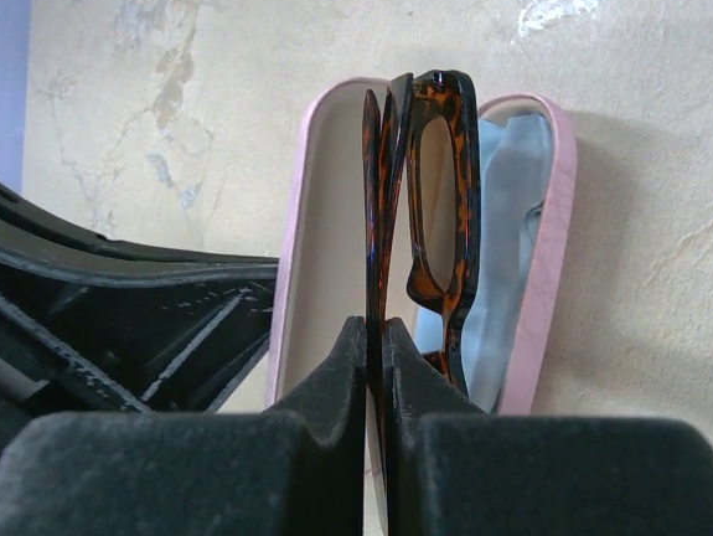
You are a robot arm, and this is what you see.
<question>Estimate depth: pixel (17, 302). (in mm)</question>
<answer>140 millimetres</answer>
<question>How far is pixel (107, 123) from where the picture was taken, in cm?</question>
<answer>41 centimetres</answer>
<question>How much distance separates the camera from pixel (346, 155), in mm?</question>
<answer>192 millimetres</answer>
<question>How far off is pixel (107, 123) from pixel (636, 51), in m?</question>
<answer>0.39 metres</answer>
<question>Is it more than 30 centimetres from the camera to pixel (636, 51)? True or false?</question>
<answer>false</answer>
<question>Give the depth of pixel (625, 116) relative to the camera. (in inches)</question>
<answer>6 inches</answer>
